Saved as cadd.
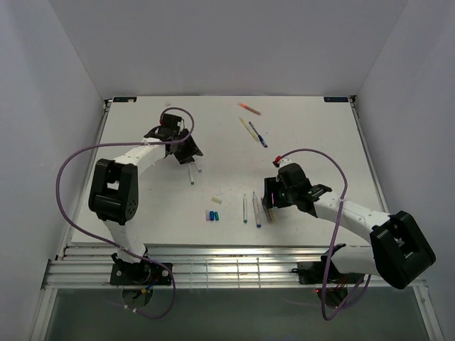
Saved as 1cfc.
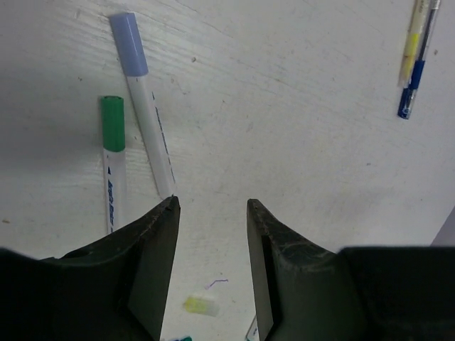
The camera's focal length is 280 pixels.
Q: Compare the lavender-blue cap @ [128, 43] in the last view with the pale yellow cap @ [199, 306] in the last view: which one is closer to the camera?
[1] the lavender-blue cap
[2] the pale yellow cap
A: [1]
